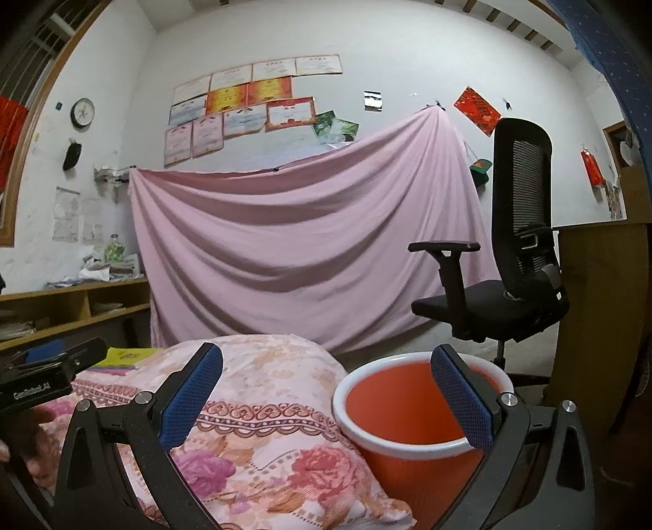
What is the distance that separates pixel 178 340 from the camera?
3.533 ft

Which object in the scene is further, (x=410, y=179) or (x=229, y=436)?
(x=410, y=179)

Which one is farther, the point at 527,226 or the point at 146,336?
the point at 146,336

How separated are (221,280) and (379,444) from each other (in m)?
1.074

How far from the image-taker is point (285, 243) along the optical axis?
3.834 ft

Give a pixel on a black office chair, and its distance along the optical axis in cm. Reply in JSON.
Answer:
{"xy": [509, 285], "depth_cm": 47.4}

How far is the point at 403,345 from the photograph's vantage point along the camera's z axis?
4.081 ft

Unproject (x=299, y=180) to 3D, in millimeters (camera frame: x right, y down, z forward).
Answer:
(-115, -446, 1169)

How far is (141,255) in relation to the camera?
3.475 feet

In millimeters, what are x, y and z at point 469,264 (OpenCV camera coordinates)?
(799, -41, 1200)

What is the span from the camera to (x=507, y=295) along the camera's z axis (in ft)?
2.092

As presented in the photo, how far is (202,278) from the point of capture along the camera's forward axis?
1.111m

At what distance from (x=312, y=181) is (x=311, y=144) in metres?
0.227

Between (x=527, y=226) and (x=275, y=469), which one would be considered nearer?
(x=275, y=469)

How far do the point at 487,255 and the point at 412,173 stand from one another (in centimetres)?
59.3

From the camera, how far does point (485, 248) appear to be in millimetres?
1130

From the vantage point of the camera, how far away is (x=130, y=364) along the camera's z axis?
0.381 meters

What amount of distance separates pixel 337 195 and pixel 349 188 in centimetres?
7.3
